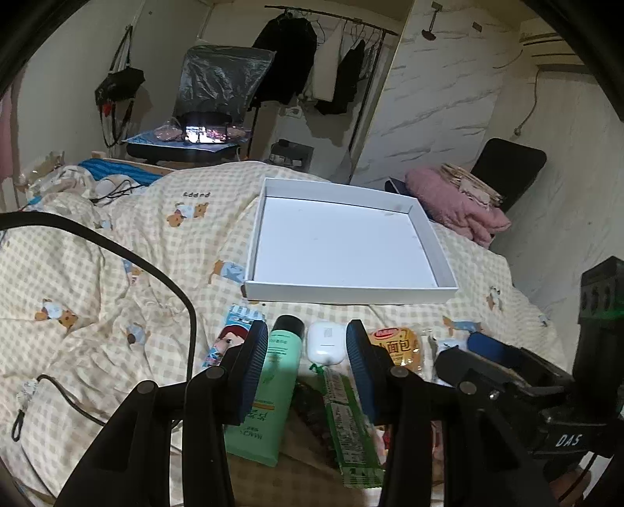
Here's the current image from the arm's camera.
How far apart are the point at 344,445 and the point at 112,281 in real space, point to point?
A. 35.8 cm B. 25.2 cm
A. 35.8 cm
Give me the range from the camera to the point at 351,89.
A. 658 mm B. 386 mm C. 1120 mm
C. 1120 mm
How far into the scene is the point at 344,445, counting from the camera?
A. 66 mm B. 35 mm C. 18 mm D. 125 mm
D. 125 mm
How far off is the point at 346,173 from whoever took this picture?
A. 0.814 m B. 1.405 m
B. 1.405 m
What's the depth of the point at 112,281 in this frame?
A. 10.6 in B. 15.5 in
A. 10.6 in
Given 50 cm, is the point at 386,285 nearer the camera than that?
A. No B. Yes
B. Yes
